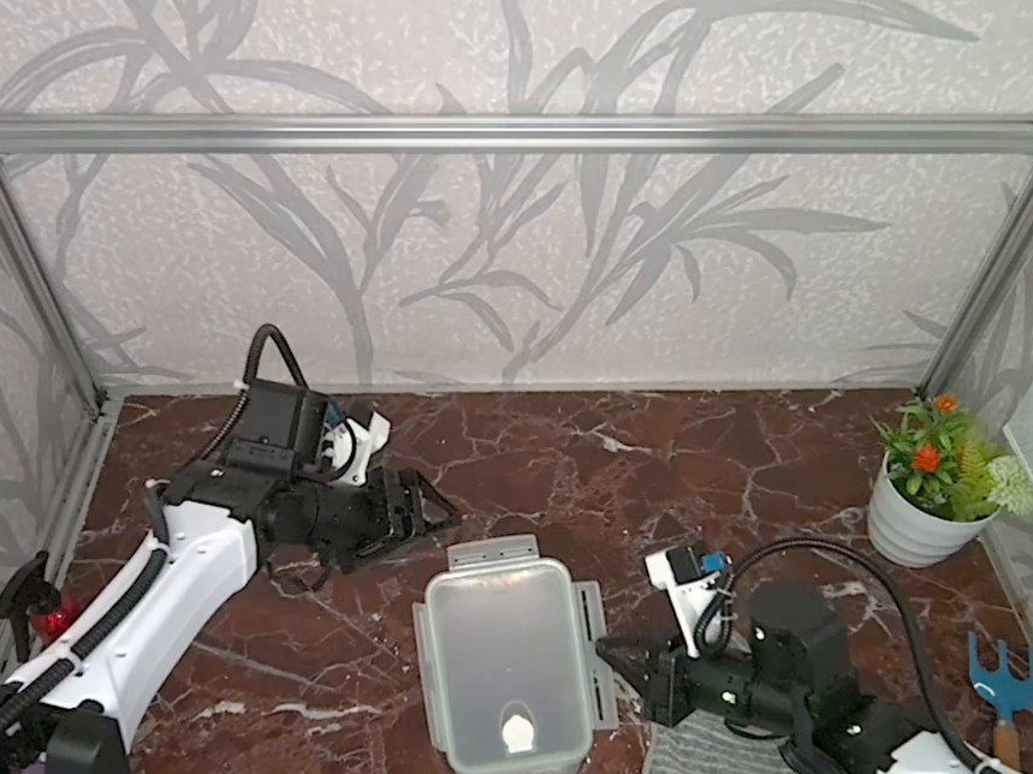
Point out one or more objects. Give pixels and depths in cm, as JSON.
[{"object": "potted plant white pot", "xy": [901, 531], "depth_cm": 99.0}]
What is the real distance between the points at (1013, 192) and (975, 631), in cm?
51.2
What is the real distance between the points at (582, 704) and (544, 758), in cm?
6.3
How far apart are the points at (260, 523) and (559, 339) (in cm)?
69.4
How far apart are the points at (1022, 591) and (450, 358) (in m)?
0.78
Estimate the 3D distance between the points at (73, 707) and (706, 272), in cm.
92.2
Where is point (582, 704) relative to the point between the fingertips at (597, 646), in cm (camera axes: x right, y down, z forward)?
-1.3, 5.6, 0.6
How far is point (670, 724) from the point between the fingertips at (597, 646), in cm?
11.3
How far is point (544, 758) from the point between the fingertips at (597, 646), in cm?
11.9
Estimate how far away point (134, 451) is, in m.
1.17
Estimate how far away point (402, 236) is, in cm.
108.5
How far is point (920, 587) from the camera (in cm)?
103.2
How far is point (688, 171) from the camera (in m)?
1.02
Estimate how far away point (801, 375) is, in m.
1.27
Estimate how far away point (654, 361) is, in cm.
124.0
